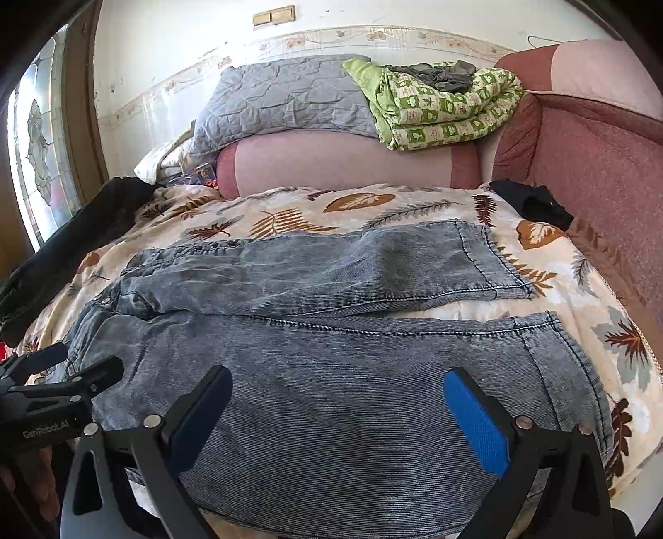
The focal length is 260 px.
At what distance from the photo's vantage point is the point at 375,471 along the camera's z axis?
133 mm

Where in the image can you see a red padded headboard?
(600, 165)

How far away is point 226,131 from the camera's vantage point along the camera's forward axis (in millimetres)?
612

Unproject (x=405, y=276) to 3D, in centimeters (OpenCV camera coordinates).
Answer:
(7.3, -1.6, 26.0)

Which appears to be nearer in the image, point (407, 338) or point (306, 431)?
point (306, 431)

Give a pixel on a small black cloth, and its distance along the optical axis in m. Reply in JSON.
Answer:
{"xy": [530, 203], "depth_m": 0.402}

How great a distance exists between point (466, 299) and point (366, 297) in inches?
4.45

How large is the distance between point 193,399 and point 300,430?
0.347ft

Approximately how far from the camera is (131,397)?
168mm

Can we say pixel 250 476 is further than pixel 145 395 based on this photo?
No

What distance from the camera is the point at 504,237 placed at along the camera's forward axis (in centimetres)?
36.3

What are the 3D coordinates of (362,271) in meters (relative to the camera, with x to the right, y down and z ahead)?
(0.028, -0.020, 0.260)

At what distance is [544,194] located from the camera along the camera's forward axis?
42.7 cm

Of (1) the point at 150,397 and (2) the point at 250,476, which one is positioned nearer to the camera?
(2) the point at 250,476

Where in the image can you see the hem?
(576,365)

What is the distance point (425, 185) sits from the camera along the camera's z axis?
62.3cm

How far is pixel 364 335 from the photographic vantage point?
0.744ft

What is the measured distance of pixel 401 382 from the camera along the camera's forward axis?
184 millimetres

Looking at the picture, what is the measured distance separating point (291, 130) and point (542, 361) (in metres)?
0.757

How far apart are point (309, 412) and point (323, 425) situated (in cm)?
1.5
